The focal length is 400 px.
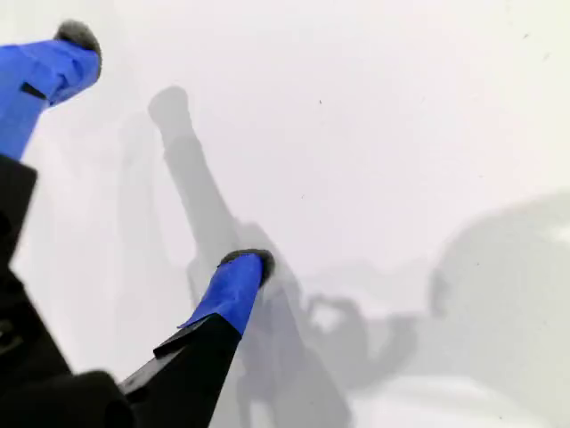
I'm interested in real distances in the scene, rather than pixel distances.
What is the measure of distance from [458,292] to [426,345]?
0.060 feet

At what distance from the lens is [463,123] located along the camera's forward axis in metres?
0.10

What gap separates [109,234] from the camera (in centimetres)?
15.6

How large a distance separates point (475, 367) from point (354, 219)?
50 mm

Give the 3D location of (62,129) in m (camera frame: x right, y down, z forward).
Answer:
(-0.087, -0.032, 0.155)

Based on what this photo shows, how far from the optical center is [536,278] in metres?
0.10

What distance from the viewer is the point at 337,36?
0.342 ft

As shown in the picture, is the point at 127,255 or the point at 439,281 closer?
the point at 439,281

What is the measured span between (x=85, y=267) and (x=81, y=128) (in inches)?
2.22

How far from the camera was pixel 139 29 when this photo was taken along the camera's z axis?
5.16 inches

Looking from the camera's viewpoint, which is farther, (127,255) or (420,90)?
(127,255)

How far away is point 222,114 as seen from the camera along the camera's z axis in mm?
123

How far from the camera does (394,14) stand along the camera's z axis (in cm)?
9.8

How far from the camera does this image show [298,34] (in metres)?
0.11

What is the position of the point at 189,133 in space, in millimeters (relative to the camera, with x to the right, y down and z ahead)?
(-32, -26, 130)

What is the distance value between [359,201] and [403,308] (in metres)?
0.03

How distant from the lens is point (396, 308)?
0.371 feet

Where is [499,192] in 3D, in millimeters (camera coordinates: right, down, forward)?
(50, -5, 96)

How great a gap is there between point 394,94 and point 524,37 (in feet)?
0.10

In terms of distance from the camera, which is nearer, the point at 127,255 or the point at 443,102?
the point at 443,102

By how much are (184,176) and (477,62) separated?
0.299 ft
